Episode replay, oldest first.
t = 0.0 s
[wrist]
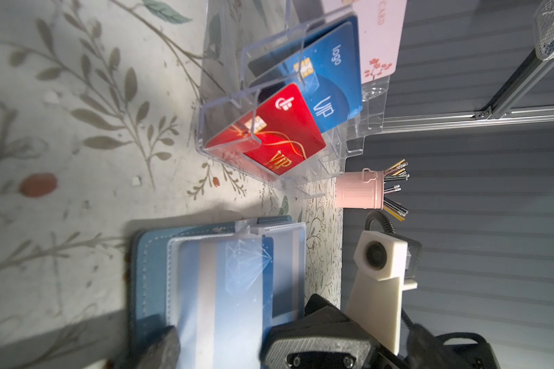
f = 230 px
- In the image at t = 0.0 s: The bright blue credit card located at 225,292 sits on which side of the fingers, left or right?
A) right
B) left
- B
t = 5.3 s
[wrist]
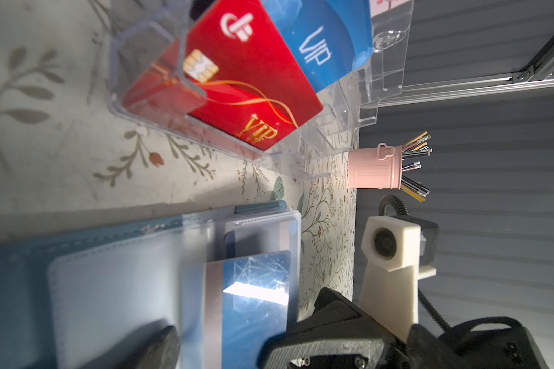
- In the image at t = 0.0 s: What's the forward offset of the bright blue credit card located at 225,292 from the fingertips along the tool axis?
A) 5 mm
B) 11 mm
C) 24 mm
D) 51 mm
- C
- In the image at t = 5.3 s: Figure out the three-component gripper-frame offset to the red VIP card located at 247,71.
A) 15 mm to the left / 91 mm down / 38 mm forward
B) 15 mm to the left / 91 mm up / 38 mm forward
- B
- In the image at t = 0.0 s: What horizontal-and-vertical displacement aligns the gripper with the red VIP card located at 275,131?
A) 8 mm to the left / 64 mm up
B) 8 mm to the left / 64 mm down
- A
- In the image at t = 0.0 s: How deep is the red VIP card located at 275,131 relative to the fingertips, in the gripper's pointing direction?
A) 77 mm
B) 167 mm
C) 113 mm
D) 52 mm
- A
